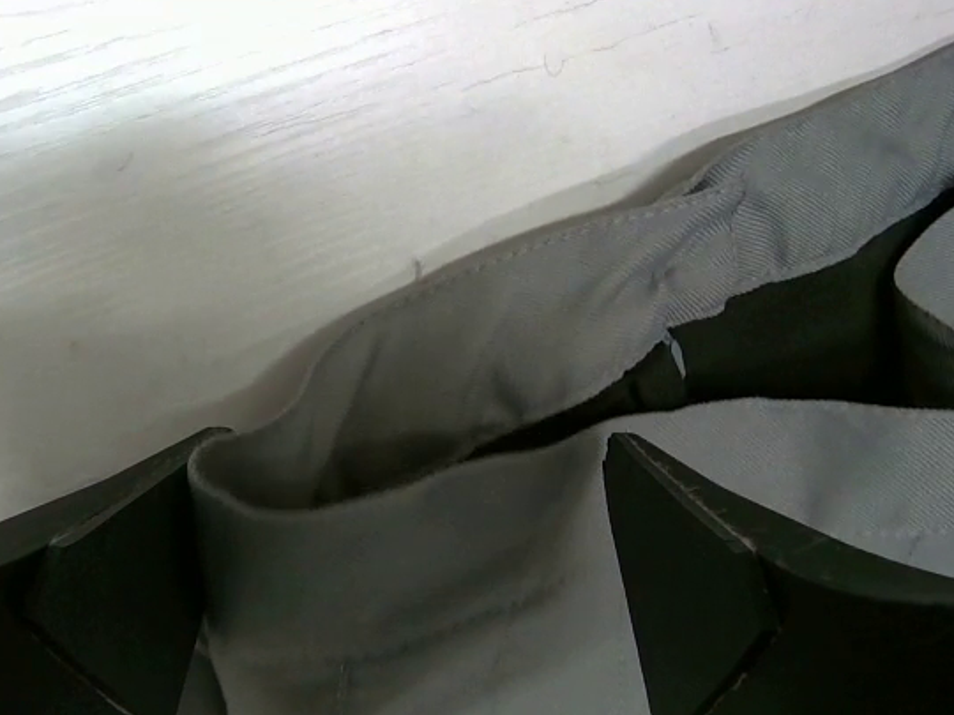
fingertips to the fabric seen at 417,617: 37mm
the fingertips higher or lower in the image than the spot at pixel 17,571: higher
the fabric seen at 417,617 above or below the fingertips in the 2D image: below
